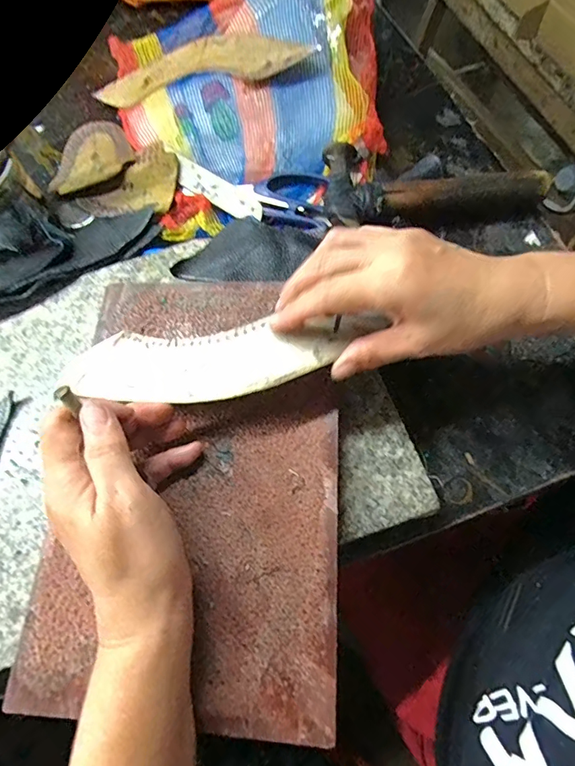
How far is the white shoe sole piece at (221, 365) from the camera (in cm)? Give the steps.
Edge pixels: (74, 359), (383, 328)
Physical size across the line of sight ~ 20.3 cm
Apparent size = sqrt((383 - 74)**2 + (359 - 328)**2) = 311 px
Focal length ~ 450 px
Depth = focal length * physical size / apparent size = 450 * 20.3 / 311 = 29.4 cm
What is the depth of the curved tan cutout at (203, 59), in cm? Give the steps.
Edge pixels: (93, 94), (312, 47)
Physical size across the line of sight ~ 22.3 cm
Apparent size = sqrt((312 - 93)**2 + (94 - 47)**2) = 224 px
Depth = focal length * physical size / apparent size = 450 * 22.3 / 224 = 44.8 cm
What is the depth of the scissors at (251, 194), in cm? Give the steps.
Edge pixels: (178, 182), (322, 208)
Physical size across the line of sight ~ 13.2 cm
Apparent size = sqrt((322 - 178)**2 + (208 - 182)**2) = 146 px
Depth = focal length * physical size / apparent size = 450 * 13.2 / 146 = 40.7 cm
